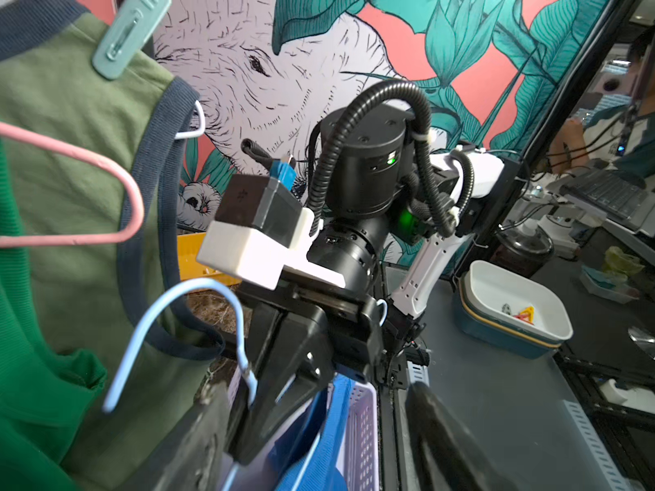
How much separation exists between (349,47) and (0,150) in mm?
677

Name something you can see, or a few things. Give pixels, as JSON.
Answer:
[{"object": "blue hanger", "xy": [176, 292]}]

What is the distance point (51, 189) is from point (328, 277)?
0.177 m

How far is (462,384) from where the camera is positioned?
0.664 m

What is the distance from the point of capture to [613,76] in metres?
0.586

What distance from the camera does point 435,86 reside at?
64.9 centimetres

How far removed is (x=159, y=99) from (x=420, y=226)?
217mm

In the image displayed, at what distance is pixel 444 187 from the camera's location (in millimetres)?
355

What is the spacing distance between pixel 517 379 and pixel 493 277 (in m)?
0.252

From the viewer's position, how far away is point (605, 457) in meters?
0.614

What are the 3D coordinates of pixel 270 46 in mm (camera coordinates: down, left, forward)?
(-440, 135, 631)

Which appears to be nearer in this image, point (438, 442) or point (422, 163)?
point (438, 442)

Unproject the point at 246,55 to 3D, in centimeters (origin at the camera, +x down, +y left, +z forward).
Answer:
(-43.2, 19.9, 64.8)

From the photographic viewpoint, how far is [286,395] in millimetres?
178

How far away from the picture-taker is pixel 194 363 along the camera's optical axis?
0.302 m

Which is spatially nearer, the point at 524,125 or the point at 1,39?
the point at 1,39

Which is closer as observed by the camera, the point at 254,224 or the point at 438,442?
the point at 438,442

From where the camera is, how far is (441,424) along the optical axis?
75 millimetres
